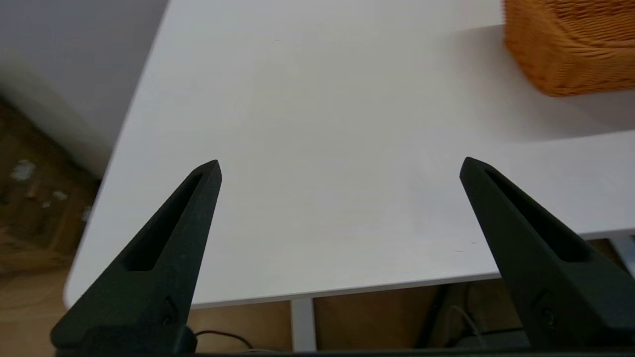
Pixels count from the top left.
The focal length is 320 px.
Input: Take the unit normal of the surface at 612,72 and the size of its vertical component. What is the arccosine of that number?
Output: Roughly 62 deg.
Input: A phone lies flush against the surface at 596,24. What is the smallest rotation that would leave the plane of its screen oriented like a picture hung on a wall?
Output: Roughly 88 deg.
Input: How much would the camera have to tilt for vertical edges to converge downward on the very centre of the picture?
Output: Roughly 34 deg.
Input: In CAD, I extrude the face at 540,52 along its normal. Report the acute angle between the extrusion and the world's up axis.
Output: Roughly 67 deg.
